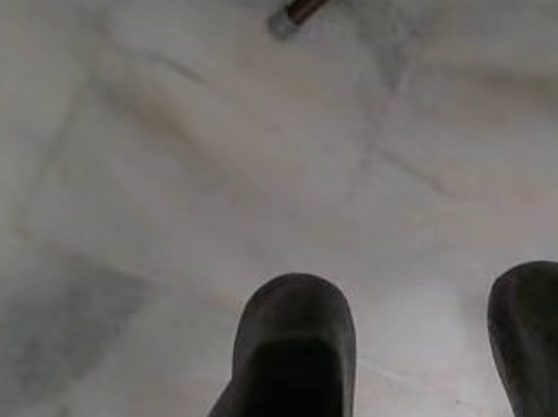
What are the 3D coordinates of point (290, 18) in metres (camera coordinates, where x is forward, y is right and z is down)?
(0.662, 0.012, -0.169)

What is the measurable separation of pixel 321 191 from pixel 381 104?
9.7cm

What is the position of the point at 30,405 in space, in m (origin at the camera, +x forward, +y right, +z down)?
(0.609, -0.209, 0.168)

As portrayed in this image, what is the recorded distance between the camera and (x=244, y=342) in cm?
8.1

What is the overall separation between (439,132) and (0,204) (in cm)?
39.1

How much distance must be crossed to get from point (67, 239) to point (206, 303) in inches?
5.25

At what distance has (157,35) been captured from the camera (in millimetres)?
672

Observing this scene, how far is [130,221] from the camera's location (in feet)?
2.094

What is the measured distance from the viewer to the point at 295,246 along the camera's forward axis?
0.627m

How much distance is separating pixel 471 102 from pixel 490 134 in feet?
0.111

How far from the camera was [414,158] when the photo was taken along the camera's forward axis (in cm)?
63.7

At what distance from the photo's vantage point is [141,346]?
2.017 ft

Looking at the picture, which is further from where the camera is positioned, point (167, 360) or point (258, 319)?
point (167, 360)

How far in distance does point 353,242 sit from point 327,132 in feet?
0.336

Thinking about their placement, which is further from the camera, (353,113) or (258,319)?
(353,113)

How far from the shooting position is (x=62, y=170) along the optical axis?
0.651m

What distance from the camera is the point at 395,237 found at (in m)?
0.623

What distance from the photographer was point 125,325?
2.033 feet

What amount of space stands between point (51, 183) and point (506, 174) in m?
0.402

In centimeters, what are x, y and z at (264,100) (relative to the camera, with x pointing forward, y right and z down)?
(65.4, -1.2, -9.5)
